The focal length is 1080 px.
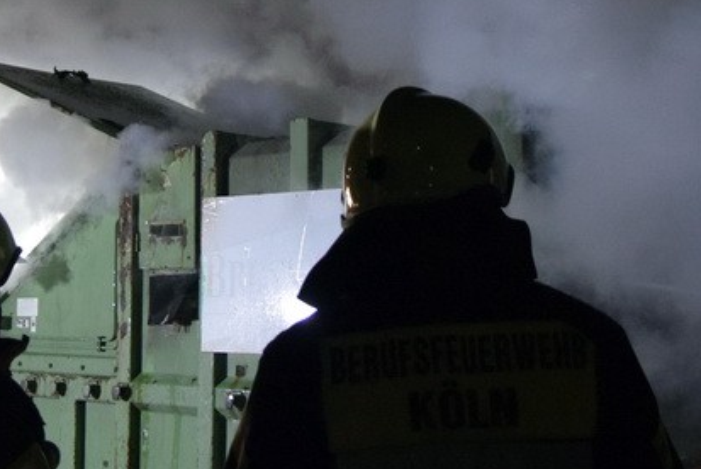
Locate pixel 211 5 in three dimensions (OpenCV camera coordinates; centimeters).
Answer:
(-111, -183, 847)

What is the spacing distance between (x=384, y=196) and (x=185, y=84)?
5.99m

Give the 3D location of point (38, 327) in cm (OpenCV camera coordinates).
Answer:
(-184, 55, 623)

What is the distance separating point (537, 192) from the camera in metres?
4.87

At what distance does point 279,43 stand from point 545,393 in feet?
19.8

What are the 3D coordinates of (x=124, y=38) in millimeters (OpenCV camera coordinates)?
(-1746, -1517, 8121)

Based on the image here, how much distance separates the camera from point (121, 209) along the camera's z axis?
5758mm

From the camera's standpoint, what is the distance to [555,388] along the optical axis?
1.81 m

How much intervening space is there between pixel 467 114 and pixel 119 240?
13.3 feet

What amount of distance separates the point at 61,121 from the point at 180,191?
5.86 ft

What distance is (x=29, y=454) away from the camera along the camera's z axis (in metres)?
2.17

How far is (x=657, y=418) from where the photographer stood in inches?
76.6

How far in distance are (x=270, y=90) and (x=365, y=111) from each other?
619mm

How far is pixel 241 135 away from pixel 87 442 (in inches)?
77.6

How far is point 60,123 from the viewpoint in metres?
6.88

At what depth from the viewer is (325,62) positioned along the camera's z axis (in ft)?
23.3

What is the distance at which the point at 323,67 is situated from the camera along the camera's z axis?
707cm

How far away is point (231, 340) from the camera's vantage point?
5.14 meters
